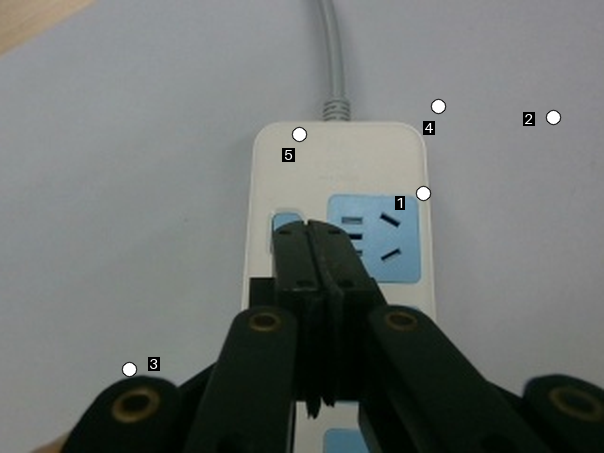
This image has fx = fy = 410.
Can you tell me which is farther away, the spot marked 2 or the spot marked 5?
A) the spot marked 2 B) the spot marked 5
A)
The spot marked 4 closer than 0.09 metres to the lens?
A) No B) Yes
A)
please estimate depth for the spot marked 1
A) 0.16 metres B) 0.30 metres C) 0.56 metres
A)
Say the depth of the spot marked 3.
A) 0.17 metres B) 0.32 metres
A)
